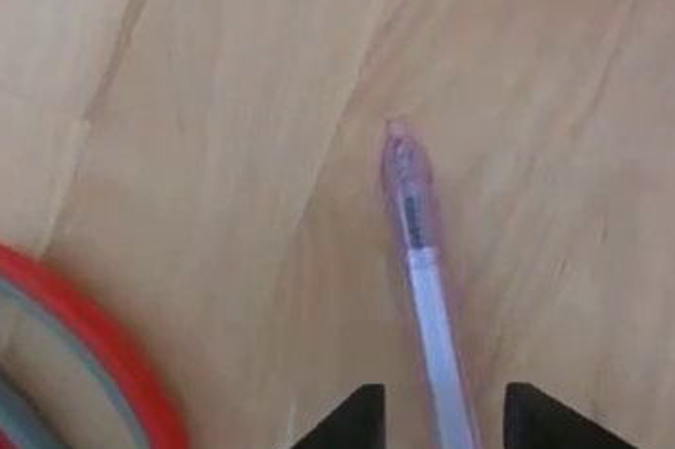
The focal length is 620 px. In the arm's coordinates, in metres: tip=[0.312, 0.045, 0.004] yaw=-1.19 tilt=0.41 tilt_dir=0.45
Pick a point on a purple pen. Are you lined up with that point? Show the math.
Purple pen: at (426, 281)
Spot straight below the gripper: (439, 399)
Error right in the image ~ -0.002 m
Error up in the image ~ 0.024 m
Image right, in the arm's axes = (cos(yaw), sin(yaw)) = (cos(-1.19), sin(-1.19)) = (0.372, -0.928)
Image up, in the arm's axes = (-sin(yaw), cos(yaw)) = (0.928, 0.372)
Move = error right * image right + error up * image up = -0.002 * (0.372, -0.928) + 0.024 * (0.928, 0.372) = (0.022, 0.011) m
Target = tip + move = (0.312, 0.045) + (0.022, 0.011) = (0.334, 0.056) m
Length of the move = sqrt(0.022**2 + 0.011**2) = 0.025 m
Lined up (within 0.02 m)? 0.025 >= 0.02, so no
